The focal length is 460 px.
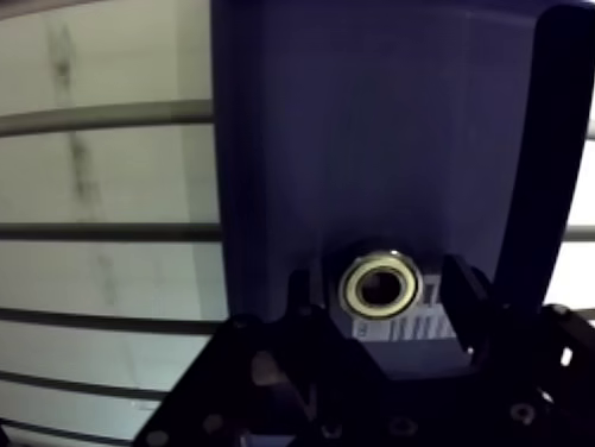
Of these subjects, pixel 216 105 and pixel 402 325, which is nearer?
pixel 216 105

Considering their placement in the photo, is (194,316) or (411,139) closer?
(411,139)

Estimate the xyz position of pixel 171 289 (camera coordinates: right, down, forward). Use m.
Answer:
(-0.056, 0.029, 0.196)

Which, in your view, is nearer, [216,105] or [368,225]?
[216,105]

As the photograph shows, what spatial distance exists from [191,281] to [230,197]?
0.181 feet

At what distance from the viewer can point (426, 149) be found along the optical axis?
0.162m

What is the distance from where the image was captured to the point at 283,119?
0.517 feet

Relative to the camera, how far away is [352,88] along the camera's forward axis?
153 millimetres

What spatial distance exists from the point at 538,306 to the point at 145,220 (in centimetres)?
16.6

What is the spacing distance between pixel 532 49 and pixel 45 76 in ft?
0.613

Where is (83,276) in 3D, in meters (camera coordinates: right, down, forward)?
(-0.099, 0.024, 0.194)

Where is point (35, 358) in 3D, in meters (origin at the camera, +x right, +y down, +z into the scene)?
(-0.148, 0.075, 0.218)

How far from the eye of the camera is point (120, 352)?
0.214m

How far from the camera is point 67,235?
7.37 inches

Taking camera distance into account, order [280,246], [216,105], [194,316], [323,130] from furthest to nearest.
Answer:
1. [194,316]
2. [280,246]
3. [323,130]
4. [216,105]

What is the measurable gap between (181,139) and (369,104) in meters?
0.071

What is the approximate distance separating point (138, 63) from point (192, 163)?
0.044 meters

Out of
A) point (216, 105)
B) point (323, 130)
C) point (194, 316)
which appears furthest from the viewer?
point (194, 316)

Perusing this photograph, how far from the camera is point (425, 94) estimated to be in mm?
154

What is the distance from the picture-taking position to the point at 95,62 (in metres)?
0.152

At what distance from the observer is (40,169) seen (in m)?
0.171

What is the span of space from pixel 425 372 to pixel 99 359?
168mm

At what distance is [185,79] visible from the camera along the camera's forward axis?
0.513ft
